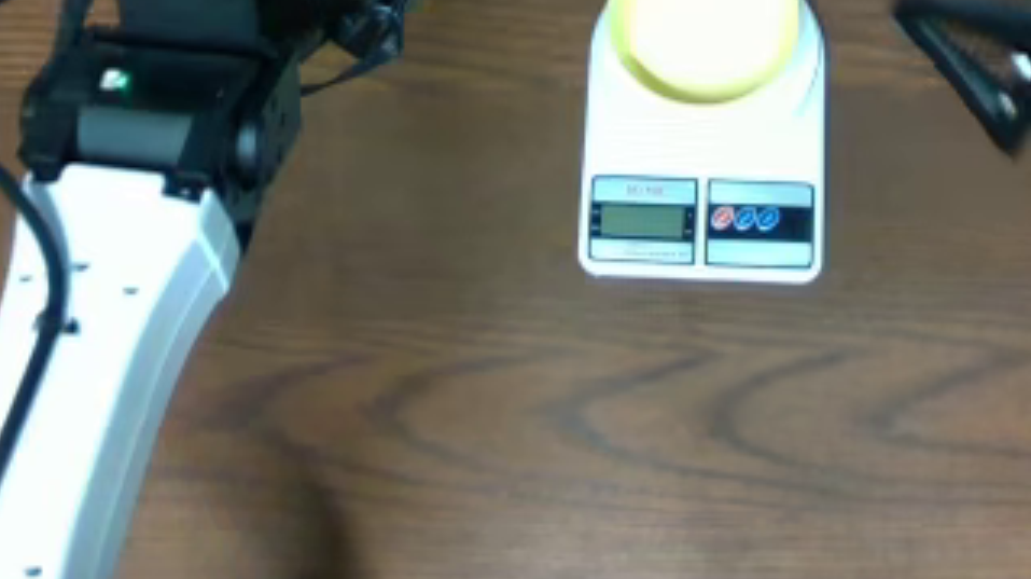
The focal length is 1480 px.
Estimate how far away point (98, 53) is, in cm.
52.4
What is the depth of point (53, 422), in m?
0.445
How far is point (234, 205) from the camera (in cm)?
52.1
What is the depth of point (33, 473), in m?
0.437
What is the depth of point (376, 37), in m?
0.679
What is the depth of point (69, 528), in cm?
43.3
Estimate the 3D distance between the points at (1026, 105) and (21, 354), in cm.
37.3
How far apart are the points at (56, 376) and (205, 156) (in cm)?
8.7
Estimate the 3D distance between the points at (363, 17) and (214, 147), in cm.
18.6
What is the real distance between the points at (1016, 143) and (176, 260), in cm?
31.8
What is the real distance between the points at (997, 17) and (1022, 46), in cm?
1.5
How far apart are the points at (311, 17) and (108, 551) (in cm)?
22.9
